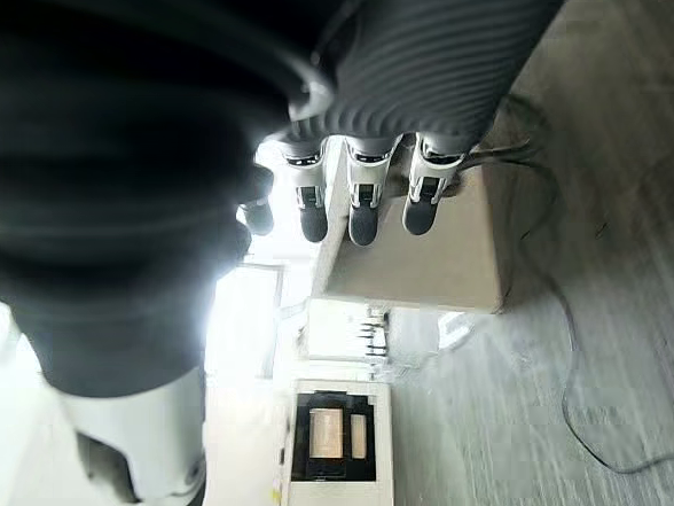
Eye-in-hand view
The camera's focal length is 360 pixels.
Q1. hey which is further back, the point at (305, 149) or the point at (156, 328)
A1. point at (305, 149)

Q2. What is the distance between the point at (305, 149) and the point at (648, 79), measured point to point? Measure in cm. Leave out the unit.
A2. 108

Q3. Is it the point at (559, 317) or the point at (648, 79) that's farther from the camera?
A3. point at (559, 317)

